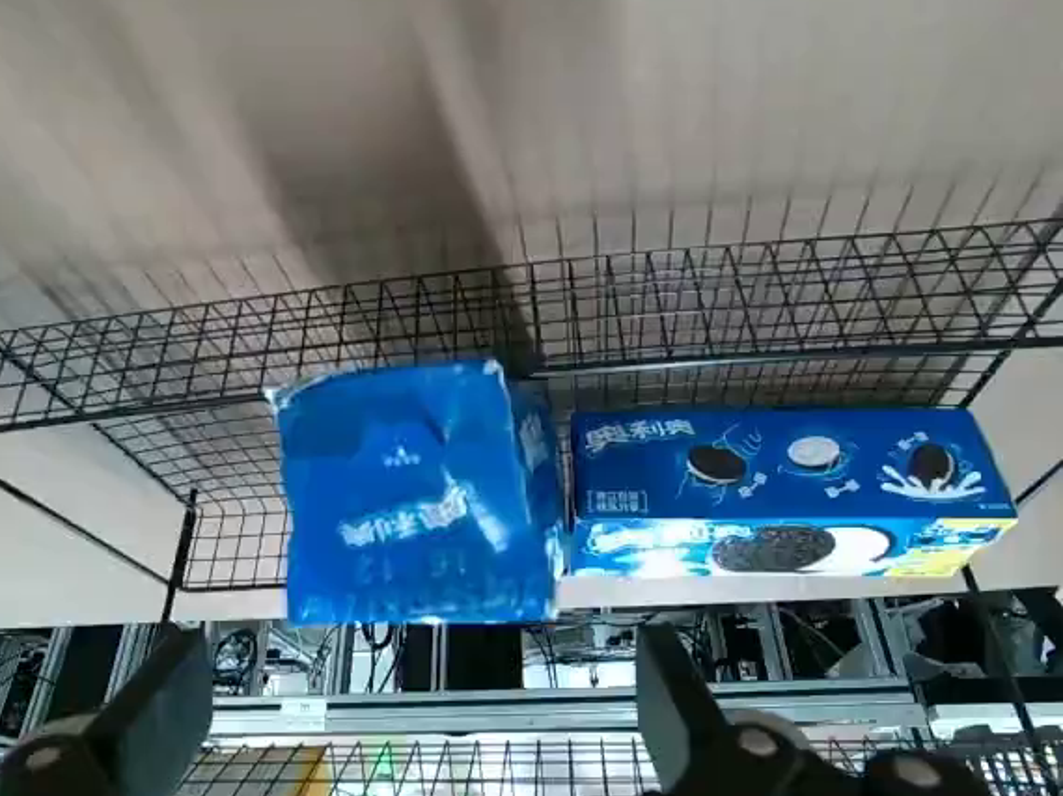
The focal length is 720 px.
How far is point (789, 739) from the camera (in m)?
0.096
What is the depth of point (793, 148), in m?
0.217
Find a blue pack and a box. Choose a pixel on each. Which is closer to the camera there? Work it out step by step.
Blue pack: at (422, 487), depth ≈ 20.4 cm
Box: at (683, 491), depth ≈ 29.3 cm
Depths: 20.4 < 29.3
Closer to the camera: blue pack
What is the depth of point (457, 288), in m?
0.269
